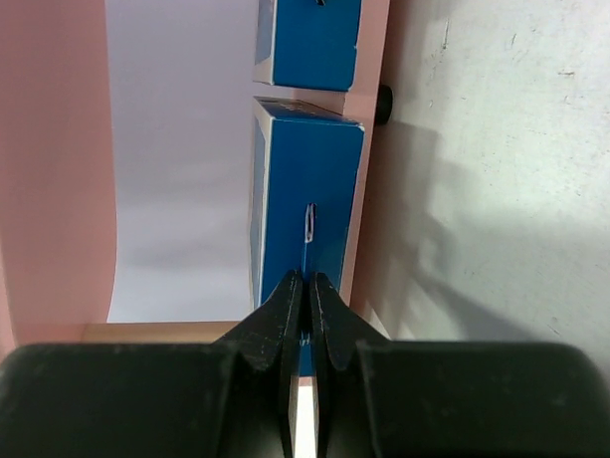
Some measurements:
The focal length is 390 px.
- Is the spot at pixel column 69, row 195 nearer the camera than the spot at pixel column 452, row 45, or is it the reverse?
(A) the spot at pixel column 69, row 195
(B) the spot at pixel column 452, row 45
- (B)
- Straight-line distance, the spot at pixel column 85, row 162 to the spot at pixel column 346, row 200?
(A) 206 mm
(B) 144 mm
- (A)
- Please give distance of the spot at pixel column 452, row 45 from the spot at pixel column 372, row 114.
(A) 48 mm
(B) 13 mm
(C) 25 mm
- (A)
